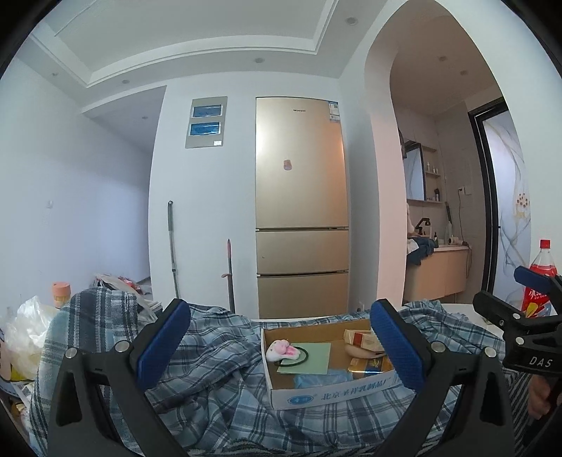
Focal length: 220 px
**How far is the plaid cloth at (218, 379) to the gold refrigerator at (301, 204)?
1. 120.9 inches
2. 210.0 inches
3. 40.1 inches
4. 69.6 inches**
3

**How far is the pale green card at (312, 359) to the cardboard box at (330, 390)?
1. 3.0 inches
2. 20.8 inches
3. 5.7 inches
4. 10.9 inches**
1

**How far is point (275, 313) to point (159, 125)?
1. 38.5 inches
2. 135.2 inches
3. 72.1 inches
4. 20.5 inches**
3

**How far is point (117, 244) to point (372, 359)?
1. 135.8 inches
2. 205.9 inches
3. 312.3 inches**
1

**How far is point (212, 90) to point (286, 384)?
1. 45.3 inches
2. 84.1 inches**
2

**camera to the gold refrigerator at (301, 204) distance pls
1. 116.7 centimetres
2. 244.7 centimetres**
1

